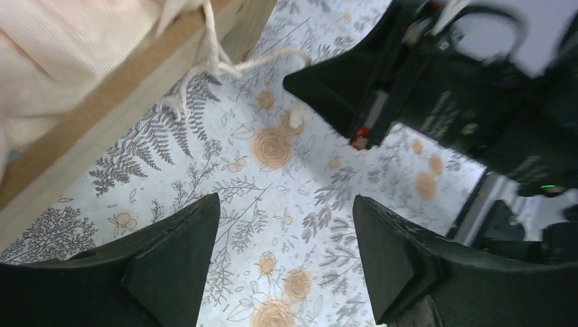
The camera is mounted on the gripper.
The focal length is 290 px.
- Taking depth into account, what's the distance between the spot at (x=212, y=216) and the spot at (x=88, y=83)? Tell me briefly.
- The spot at (x=88, y=83) lies at a distance from the spot at (x=212, y=216) of about 0.090 m.
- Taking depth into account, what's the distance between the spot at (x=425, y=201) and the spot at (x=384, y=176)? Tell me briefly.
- The spot at (x=384, y=176) lies at a distance from the spot at (x=425, y=201) of about 0.071 m.
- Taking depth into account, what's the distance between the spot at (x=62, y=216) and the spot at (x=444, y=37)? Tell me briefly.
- The spot at (x=444, y=37) lies at a distance from the spot at (x=62, y=216) of about 0.298 m.
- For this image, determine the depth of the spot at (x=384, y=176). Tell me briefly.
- Seen from the camera, the spot at (x=384, y=176) lies at a depth of 0.367 m.
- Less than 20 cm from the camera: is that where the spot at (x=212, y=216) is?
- yes
